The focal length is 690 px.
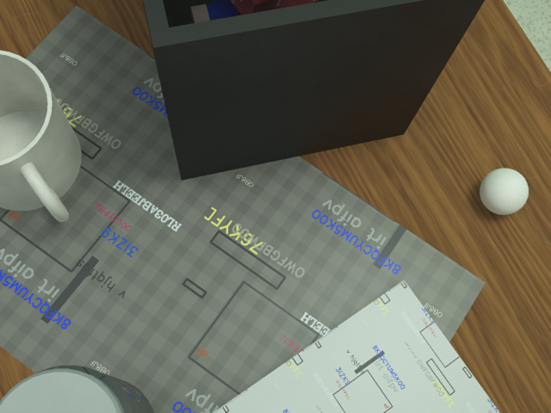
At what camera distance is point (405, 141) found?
2.011 ft

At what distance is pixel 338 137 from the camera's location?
58.0 centimetres

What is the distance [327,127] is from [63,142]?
20.5 cm

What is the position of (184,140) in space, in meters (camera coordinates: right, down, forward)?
(-0.067, -0.048, 0.510)

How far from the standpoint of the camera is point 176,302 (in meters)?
0.558

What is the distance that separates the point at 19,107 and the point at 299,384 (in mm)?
325

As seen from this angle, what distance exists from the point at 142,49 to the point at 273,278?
0.238 metres

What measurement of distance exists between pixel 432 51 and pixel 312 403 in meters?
0.274

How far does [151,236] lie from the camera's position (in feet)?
1.880

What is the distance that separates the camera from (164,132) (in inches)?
23.64

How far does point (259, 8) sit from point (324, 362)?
0.271 meters

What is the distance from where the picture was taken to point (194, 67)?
410mm

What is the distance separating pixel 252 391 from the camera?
0.528 metres

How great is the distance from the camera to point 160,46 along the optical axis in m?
0.379

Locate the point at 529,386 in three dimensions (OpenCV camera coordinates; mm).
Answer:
(206, 146, 556)

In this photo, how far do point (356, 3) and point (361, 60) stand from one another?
0.063 metres

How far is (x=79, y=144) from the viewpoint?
591mm

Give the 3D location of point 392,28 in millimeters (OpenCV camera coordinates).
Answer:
(71, -109, 422)
